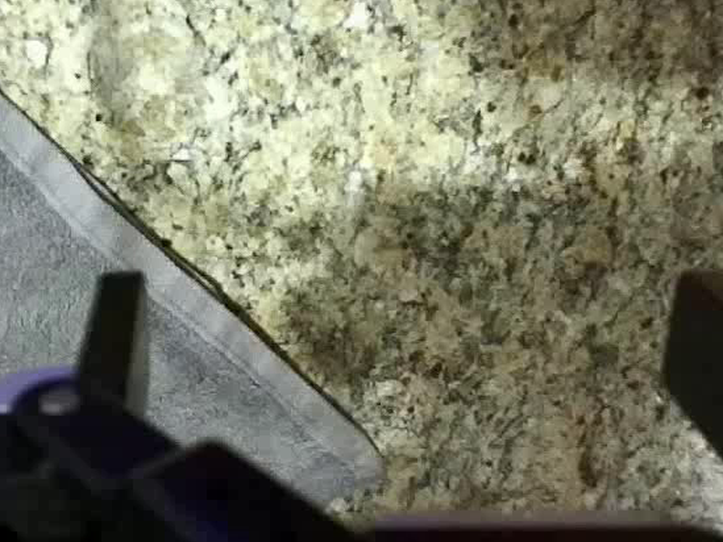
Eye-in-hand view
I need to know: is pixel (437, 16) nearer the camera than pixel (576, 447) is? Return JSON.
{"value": true}
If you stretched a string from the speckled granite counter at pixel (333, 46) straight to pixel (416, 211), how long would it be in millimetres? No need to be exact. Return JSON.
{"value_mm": 99}
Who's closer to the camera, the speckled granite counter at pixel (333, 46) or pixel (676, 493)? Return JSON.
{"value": "speckled granite counter at pixel (333, 46)"}
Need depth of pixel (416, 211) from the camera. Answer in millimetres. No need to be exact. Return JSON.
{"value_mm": 502}
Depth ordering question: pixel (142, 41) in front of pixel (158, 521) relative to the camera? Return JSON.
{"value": false}
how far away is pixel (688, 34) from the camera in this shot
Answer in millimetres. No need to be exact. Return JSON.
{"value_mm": 492}
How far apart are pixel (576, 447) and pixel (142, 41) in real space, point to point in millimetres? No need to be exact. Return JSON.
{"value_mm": 351}
